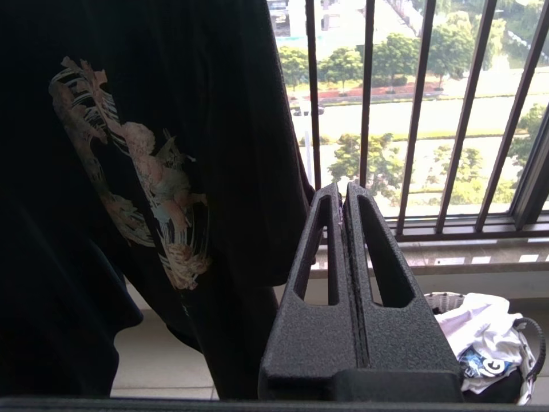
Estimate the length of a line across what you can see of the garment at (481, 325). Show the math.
Real size ~ 21.2 cm
Edges: (470, 294), (501, 379)
Apparent size = sqrt((501 - 470)**2 + (379 - 294)**2) = 90 px
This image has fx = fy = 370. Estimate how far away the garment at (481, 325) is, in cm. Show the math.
Distance = focal length * real size / apparent size = 370 * 21.2 / 90 = 87.2 cm
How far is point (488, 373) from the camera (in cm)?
83.6
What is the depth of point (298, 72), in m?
0.88
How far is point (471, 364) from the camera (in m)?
0.85
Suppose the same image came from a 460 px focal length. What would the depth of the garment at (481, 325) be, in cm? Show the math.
Distance = focal length * real size / apparent size = 460 * 21.2 / 90 = 108.4 cm
